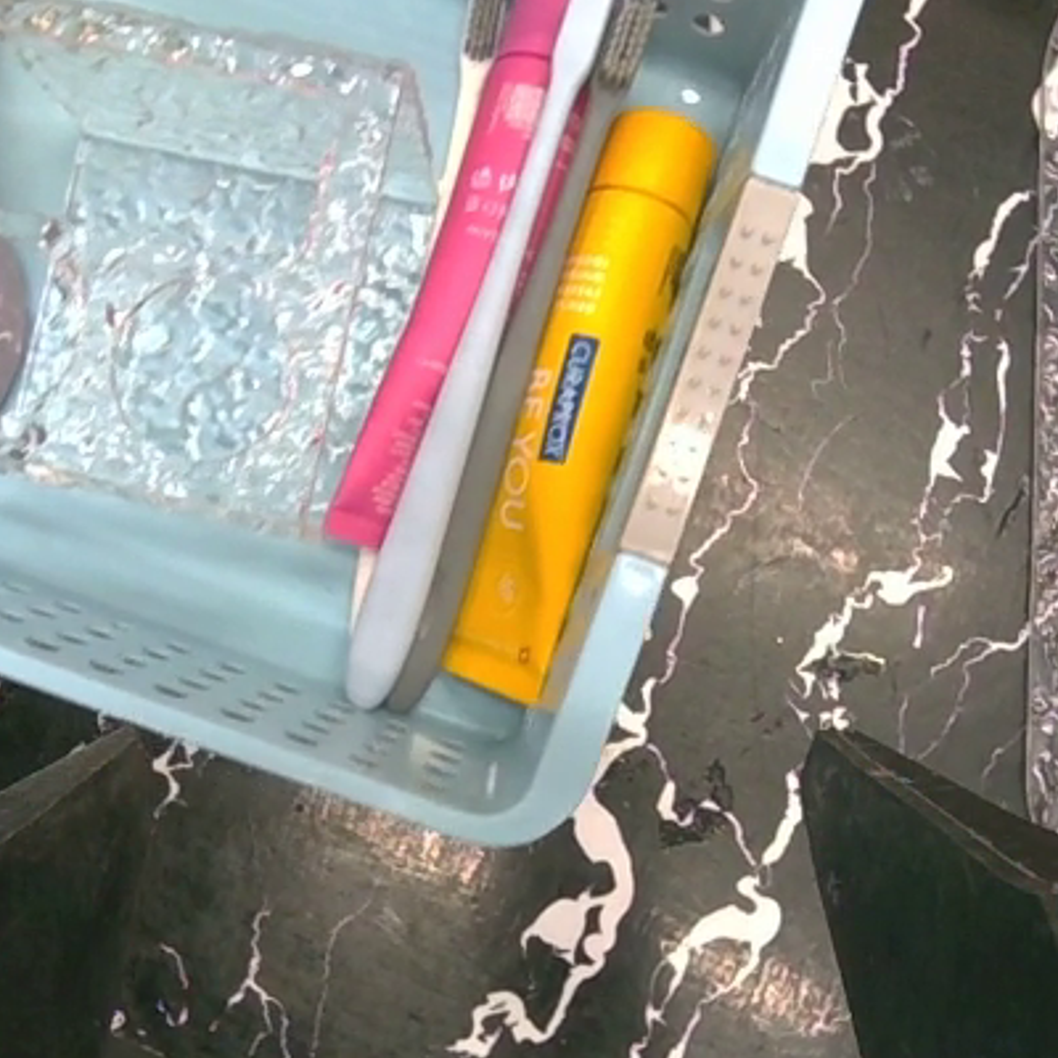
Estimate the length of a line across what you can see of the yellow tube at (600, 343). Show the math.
Actual size ≈ 14.9 cm
Edges: (493, 691), (671, 115)
Size in the image = √((671 − 493)² + (691 − 115)²) = 603 px
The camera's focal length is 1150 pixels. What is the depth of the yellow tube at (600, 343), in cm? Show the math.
Depth = focal length × actual size / size in the image = 1150 × 14.9 / 603 = 28.4 cm
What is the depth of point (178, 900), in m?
0.316
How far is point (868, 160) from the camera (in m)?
0.308
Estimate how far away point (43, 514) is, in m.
0.312
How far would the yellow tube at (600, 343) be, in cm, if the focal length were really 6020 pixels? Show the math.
Depth = focal length × actual size / size in the image = 6020 × 14.9 / 603 = 148.8 cm
